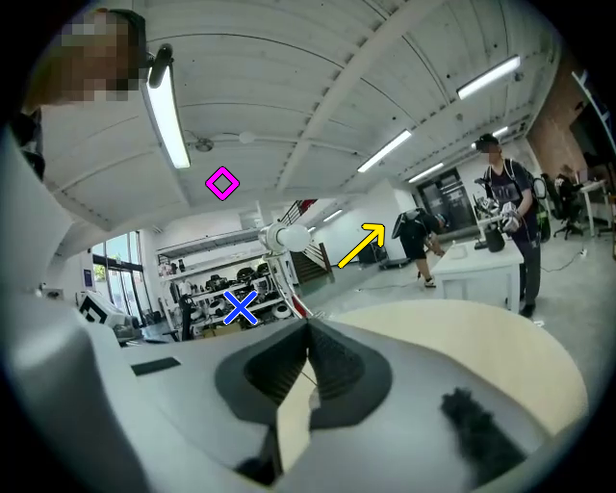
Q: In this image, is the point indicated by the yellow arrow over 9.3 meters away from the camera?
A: No
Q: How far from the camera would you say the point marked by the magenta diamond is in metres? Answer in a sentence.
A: The camera's distance to the point marked by the magenta diamond comes out to 2.41 meters.
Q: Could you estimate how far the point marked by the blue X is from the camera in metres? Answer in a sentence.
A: The z-distance from the camera to the point marked by the blue X is 2.14 meters.
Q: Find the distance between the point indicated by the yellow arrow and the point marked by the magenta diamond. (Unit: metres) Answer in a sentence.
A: The segment joining the point indicated by the yellow arrow and the point marked by the magenta diamond has a length of 4.65 meters.
